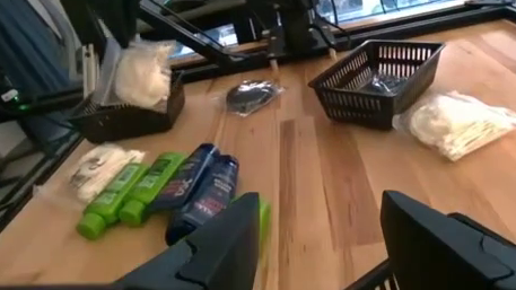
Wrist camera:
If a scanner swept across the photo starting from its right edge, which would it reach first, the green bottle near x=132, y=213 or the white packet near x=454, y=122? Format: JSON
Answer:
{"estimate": "the white packet"}
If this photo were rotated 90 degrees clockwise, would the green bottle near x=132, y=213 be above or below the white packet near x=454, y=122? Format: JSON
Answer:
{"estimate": "above"}
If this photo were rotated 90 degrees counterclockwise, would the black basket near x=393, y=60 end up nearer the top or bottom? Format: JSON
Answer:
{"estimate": "top"}
